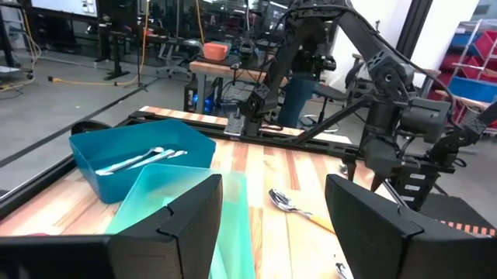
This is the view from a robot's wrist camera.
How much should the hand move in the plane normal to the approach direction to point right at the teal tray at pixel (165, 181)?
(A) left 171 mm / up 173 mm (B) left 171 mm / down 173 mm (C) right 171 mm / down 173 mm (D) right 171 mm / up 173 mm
(B) left 171 mm / down 173 mm
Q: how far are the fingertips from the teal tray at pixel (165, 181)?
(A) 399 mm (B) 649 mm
(A) 399 mm
